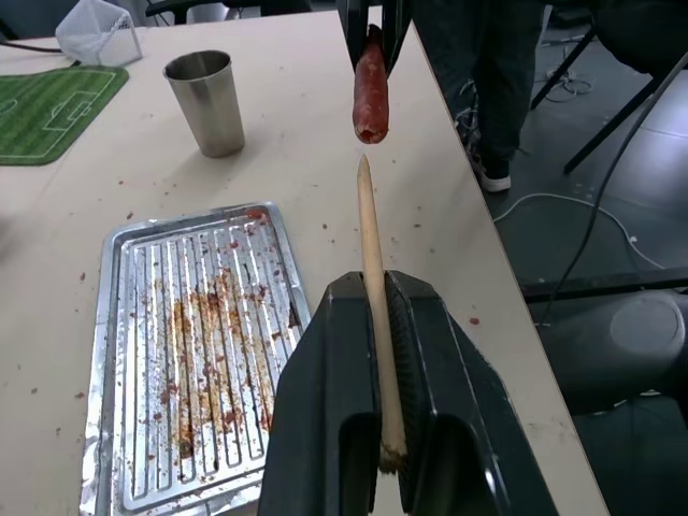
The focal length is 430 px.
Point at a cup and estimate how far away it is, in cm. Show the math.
Position in the image: (206, 102)
Endpoints: (194, 52), (213, 157)
Span in the image = √((213 - 194)² + (157 - 52)²) = 107 px
True span ≈ 9.9 cm
Distance from the camera = focal length · true span / span in the image = 430 · 9.9 / 107 = 39.8 cm
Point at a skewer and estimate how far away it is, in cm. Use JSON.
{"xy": [372, 259], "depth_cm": 9.6}
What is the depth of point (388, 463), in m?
0.065
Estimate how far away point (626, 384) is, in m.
0.393
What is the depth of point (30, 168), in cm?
44.2
